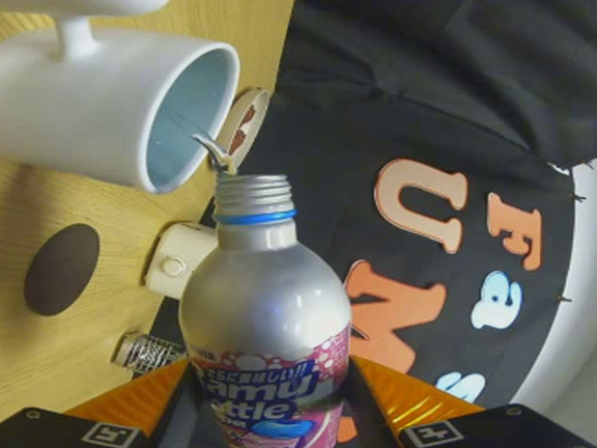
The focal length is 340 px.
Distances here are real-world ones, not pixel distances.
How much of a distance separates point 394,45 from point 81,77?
0.89 metres

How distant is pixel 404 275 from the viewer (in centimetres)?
84.3

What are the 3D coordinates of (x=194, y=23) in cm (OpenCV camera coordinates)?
(-8.7, -21.1, 24.5)

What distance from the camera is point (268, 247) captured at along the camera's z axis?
0.367ft

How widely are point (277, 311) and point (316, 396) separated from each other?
1.81 inches

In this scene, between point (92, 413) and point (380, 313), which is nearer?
point (92, 413)

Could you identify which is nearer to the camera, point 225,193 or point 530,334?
point 225,193

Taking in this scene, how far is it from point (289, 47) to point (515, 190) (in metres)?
0.83

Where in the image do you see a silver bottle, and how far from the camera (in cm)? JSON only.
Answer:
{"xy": [264, 302], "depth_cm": 10.2}

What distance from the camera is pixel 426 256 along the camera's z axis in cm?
85.6

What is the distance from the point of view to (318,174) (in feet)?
2.81

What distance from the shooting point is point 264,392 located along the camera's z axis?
4.12 inches

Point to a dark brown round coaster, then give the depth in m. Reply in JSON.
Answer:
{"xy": [60, 269], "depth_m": 0.229}

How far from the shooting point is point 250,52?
1.486ft

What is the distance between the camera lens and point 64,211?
0.684ft

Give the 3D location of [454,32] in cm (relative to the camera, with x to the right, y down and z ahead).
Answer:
(41.0, -56.0, 66.2)

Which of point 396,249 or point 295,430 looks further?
point 396,249

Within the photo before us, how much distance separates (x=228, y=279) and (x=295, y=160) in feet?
2.55

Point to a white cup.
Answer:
[88,106]

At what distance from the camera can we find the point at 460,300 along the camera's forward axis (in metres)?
0.85
